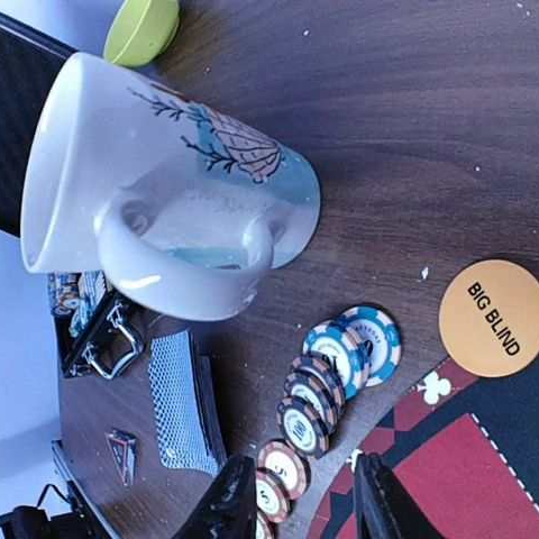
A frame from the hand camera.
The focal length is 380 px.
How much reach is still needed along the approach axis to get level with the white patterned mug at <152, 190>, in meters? 0.062
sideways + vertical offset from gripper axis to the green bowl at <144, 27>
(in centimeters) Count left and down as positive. [15.4, -18.2]
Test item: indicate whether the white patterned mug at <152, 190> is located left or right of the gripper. left
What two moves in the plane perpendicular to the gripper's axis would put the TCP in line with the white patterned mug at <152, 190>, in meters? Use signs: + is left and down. [0.053, -0.062]
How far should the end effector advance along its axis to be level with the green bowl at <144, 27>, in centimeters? 30.9
